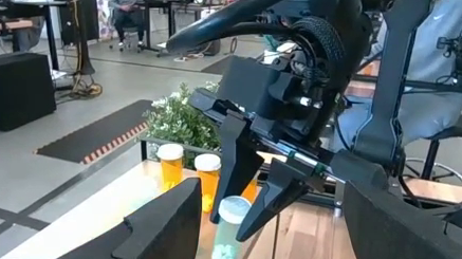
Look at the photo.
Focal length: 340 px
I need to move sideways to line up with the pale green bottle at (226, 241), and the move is 2.9 cm to the left.
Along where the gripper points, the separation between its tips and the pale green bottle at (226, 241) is 13.8 cm.
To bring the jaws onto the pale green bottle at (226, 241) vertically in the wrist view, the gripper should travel 12.2 cm down.
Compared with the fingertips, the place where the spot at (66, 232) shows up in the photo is lower.
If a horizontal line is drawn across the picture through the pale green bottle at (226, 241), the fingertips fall above it.
